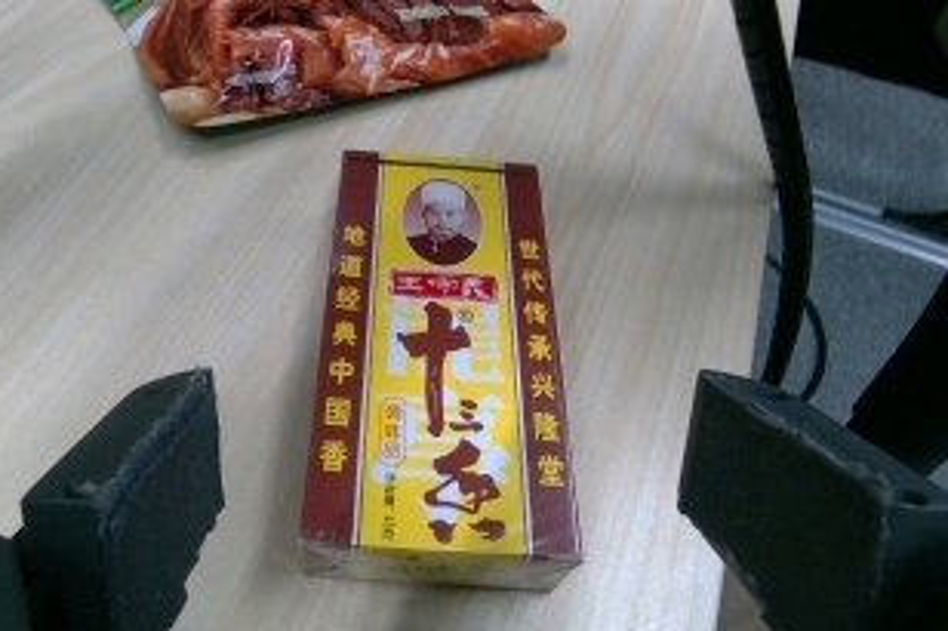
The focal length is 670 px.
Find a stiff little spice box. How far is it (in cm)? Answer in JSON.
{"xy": [441, 475], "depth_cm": 14.3}
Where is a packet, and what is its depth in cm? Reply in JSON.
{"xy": [247, 60], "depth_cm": 23.7}
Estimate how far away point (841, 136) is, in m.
1.276
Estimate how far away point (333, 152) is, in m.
0.230
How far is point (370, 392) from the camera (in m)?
0.152
